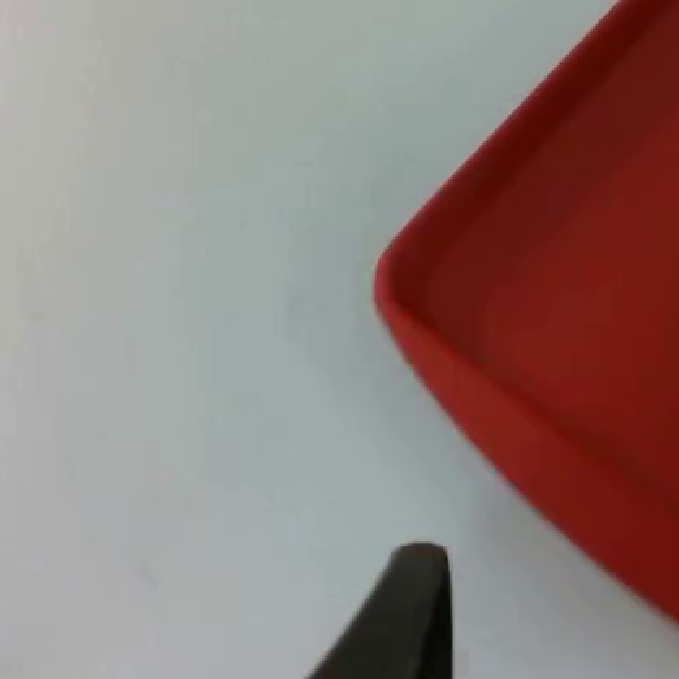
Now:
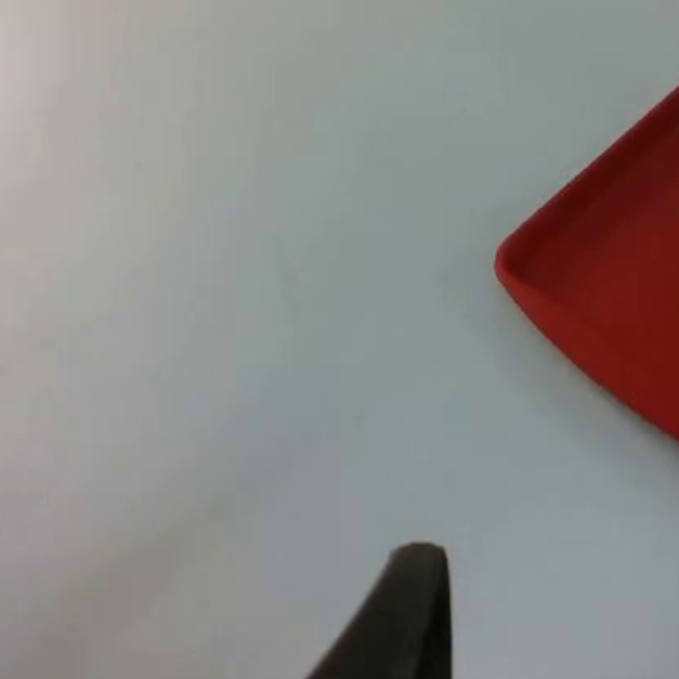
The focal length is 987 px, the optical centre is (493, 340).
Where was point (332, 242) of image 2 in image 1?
[108, 242]
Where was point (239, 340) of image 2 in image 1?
out of view
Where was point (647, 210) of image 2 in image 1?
[626, 162]
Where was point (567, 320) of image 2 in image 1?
[499, 396]
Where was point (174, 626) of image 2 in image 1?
out of view
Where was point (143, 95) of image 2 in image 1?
out of view
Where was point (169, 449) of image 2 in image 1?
out of view
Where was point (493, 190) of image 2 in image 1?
[372, 131]
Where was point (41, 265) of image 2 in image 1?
out of view
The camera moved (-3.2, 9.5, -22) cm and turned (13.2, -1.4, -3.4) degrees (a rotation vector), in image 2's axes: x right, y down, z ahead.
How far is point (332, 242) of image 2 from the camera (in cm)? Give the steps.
Same point in image 1: (108, 242)
Lens distortion: small
Corrected for the turn = (108, 242) rotated by (-13.2, 1.4, 3.4) degrees = (135, 448)
Parallax in y = 448 − 242 = 206 px
Pixels from centre = 448 − 340 = 108 px
Depth = (focal length × move down − pixels from centre × move ahead) / parallax = (987 × 9.5 − 108 × (-22)) / 206 = (9376.5 − (-2376)) / 206 = 11752.5 / 206 = 57.1 cm
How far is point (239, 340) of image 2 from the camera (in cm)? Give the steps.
Same point in image 1: out of view, so can't triangulate
Depth ≈ 52.8 cm
